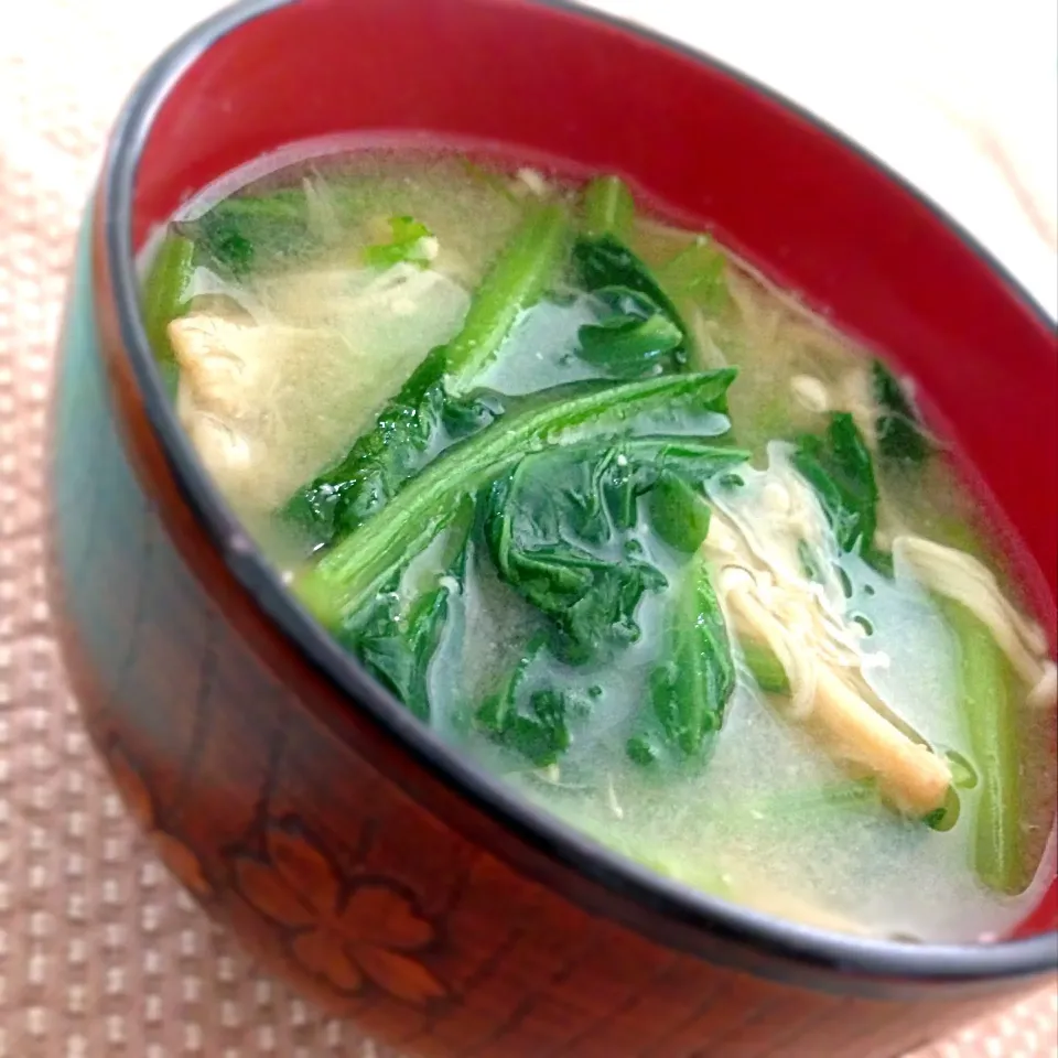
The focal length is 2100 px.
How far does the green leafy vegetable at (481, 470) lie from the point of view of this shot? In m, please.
0.209
